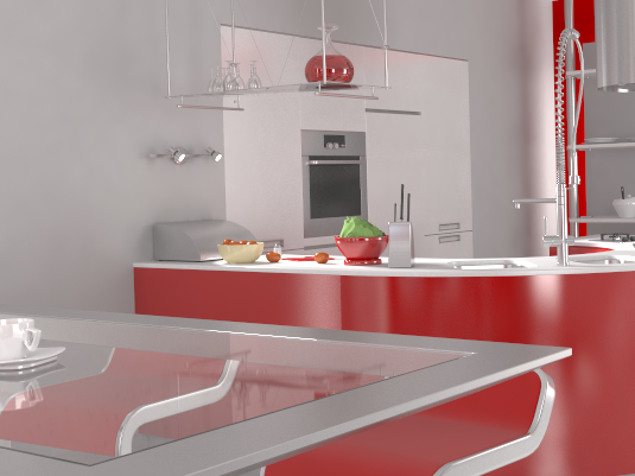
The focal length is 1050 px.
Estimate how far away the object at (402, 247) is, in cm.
418.6
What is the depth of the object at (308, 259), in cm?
473.1
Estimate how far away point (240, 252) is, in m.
4.600
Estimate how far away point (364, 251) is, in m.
4.321
